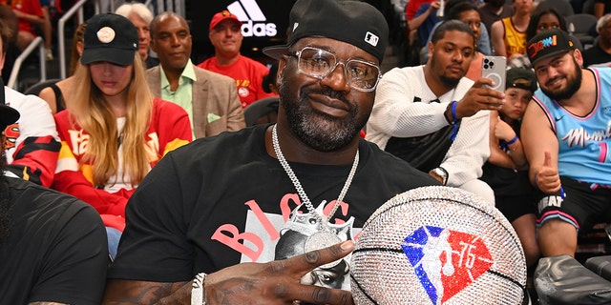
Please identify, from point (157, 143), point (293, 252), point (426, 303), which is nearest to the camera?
point (426, 303)

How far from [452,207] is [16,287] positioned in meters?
1.33

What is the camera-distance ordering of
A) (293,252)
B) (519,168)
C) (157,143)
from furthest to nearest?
1. (519,168)
2. (157,143)
3. (293,252)

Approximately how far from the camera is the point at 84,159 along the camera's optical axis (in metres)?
4.20

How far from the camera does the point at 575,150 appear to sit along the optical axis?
5.06m

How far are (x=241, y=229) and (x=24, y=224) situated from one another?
2.22ft

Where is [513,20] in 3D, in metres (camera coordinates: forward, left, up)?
(8.67, -2.31, 1.47)

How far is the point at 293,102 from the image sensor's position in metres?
2.37

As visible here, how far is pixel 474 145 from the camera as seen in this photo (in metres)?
4.86

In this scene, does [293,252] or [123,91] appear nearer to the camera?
[293,252]

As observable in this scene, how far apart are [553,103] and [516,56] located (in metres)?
2.51

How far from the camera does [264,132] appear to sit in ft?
8.24

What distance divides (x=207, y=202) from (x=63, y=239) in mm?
476

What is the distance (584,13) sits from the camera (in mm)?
10820

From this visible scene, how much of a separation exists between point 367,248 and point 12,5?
882cm

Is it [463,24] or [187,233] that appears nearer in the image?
[187,233]

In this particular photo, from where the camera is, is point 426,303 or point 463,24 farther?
point 463,24

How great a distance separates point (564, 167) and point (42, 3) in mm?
7805

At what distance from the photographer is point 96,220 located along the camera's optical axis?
244cm

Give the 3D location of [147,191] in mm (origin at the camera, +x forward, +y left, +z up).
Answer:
(2248, 456, -112)

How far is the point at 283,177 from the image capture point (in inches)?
92.4

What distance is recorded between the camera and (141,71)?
4.52 m

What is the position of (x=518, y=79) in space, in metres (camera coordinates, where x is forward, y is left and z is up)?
(5.59, -1.53, 0.52)
